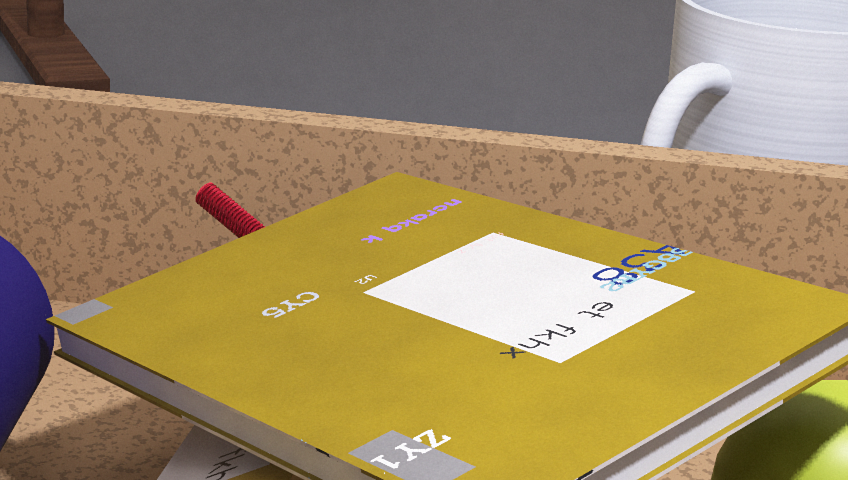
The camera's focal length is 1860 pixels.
Estimate the real-world distance between pixel x=570, y=404 and pixel x=563, y=315. (in cm) Return JSON.
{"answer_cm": 4.6}
Give me the depth of pixel x=737, y=248. (in cm) Return JSON.
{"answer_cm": 58.9}
Let me know the depth of pixel x=744, y=271. (in cm) Return JSON.
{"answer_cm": 45.2}
How far is pixel x=306, y=263 to pixel x=737, y=248? (in cm) Return JSON.
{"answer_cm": 15.8}
Say the depth of pixel x=306, y=263. (in cm) Return JSON.
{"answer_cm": 50.0}
